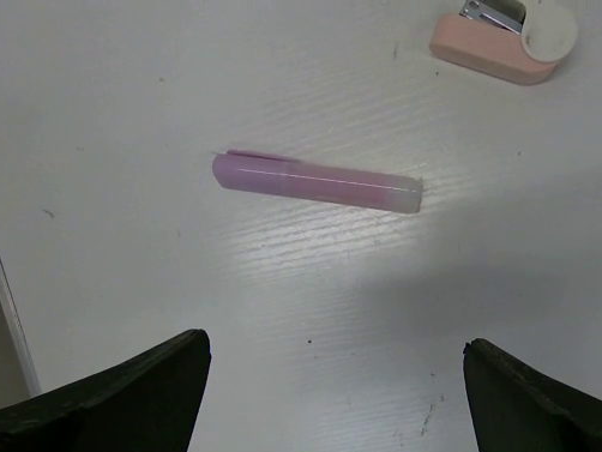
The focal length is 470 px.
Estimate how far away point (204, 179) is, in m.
0.29
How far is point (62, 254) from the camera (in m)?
0.31
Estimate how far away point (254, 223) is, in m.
0.28
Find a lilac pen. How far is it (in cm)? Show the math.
Pixel: (317, 184)
Endpoints: (213, 166), (421, 195)
Apparent size = sqrt((421 - 213)**2 + (195 - 166)**2) = 210 px
Actual size ~ 11.8 cm
Depth = focal length * actual size / apparent size = 470 * 11.8 / 210 = 26.4 cm
